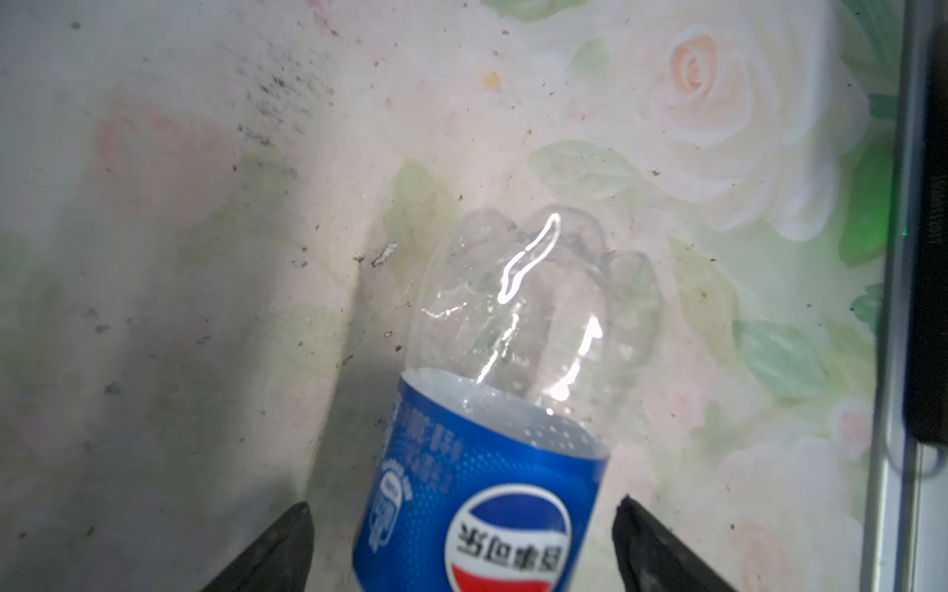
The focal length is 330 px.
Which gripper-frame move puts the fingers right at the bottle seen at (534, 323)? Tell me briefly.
2.7cm to the right, 2.8cm up and 5.1cm forward from the fingertips.

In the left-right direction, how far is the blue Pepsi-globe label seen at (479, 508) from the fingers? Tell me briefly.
Approximately 0.3cm to the right.

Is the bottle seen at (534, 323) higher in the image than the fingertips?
Yes.

